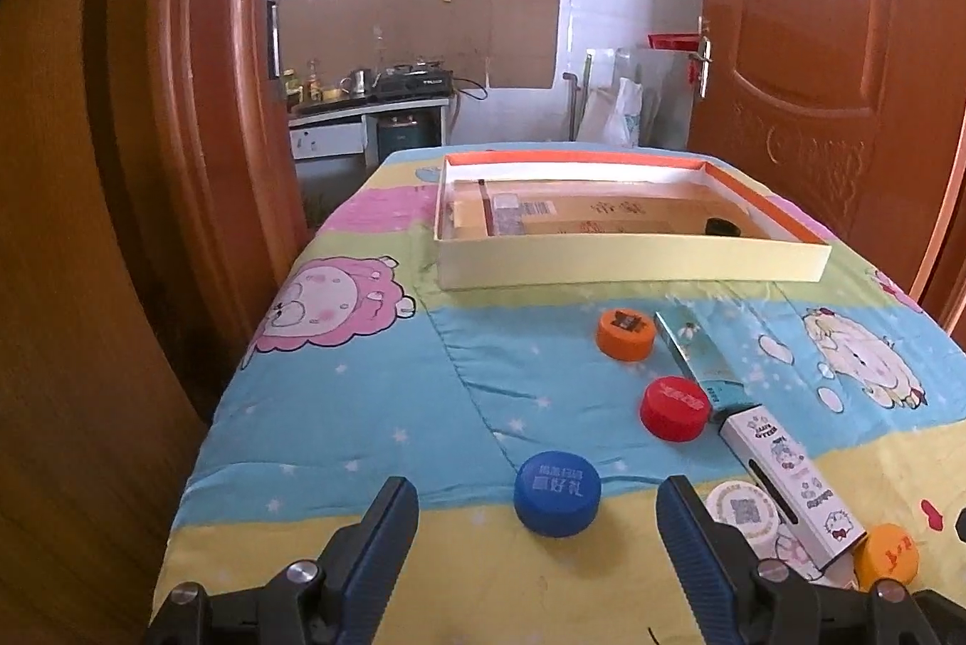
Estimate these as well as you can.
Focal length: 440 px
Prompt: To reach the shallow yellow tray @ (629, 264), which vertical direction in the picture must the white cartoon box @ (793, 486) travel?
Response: up

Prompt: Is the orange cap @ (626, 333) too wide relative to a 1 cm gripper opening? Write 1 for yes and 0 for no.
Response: 1

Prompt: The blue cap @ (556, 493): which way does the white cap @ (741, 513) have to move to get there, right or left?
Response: left

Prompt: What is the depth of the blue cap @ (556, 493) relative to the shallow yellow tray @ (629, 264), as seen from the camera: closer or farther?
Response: closer

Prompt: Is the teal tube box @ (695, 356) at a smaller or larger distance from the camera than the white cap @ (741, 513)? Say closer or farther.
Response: farther

